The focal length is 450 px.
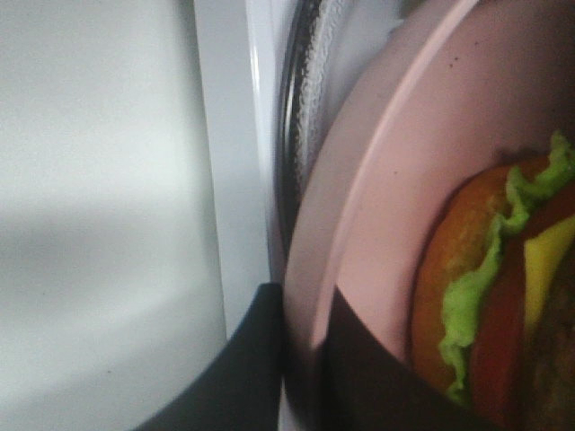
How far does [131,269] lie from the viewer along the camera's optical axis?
0.491ft

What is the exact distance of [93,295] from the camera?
0.143 m

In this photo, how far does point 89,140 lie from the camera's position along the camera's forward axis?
0.139m

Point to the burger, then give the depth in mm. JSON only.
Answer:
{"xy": [503, 288], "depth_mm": 121}

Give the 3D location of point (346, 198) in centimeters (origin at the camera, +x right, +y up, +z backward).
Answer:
(1.0, 0.0, -8.1)

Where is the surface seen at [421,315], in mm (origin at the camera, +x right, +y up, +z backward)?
(42, -36, -141)

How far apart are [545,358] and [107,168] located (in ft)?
0.433

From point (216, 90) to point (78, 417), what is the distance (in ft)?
0.363

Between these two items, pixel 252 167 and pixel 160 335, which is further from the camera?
pixel 160 335

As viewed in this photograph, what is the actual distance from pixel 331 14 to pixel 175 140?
2.61 inches

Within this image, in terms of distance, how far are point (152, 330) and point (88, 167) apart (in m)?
0.059

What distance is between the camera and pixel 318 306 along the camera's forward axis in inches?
3.36

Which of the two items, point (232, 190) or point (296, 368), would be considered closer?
point (296, 368)

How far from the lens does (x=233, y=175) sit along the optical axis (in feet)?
0.448

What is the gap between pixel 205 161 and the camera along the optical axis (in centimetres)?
16.4

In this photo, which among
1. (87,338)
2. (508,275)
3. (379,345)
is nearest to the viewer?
(379,345)

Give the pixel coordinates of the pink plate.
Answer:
(378, 234)

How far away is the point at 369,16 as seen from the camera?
0.483ft

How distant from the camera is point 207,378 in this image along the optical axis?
76 millimetres
